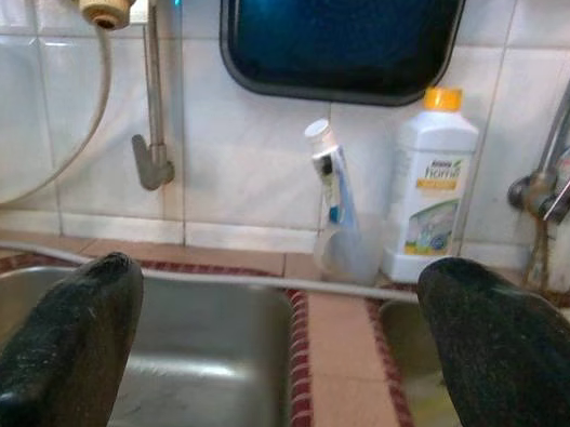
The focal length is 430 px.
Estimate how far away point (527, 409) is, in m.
0.065
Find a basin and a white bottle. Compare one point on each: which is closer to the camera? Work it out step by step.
Basin: pixel (209, 422), depth ≈ 53.3 cm
White bottle: pixel (437, 141), depth ≈ 47.2 cm
Depths: 47.2 < 53.3
Closer to the camera: white bottle
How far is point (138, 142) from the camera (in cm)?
52.3
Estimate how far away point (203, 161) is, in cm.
59.4
